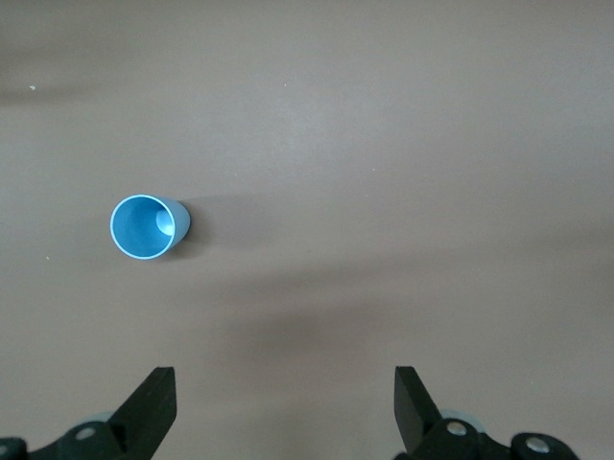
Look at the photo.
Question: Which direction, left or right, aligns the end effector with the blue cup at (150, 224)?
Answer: Left

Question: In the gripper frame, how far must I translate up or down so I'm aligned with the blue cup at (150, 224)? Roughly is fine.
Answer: 4cm up

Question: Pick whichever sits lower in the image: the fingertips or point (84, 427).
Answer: Point (84, 427)

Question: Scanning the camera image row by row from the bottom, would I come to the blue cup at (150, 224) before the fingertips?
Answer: No

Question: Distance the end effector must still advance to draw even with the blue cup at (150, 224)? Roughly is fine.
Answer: 38cm

